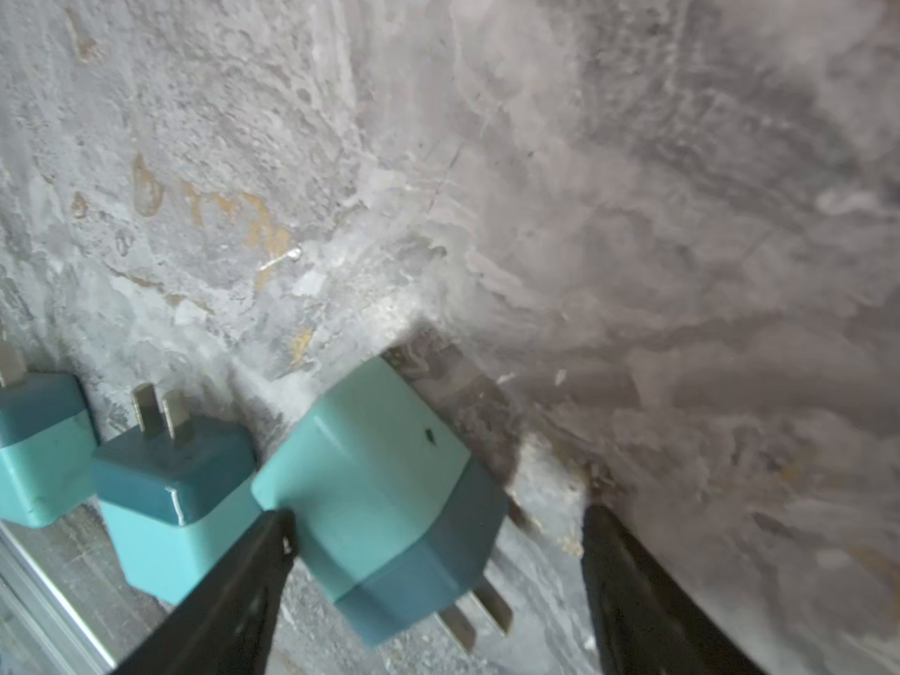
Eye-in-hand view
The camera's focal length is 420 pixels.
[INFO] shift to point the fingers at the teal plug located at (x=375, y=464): Left by 1.4 cm, up by 2.2 cm.
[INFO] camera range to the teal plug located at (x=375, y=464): 8.4 cm.
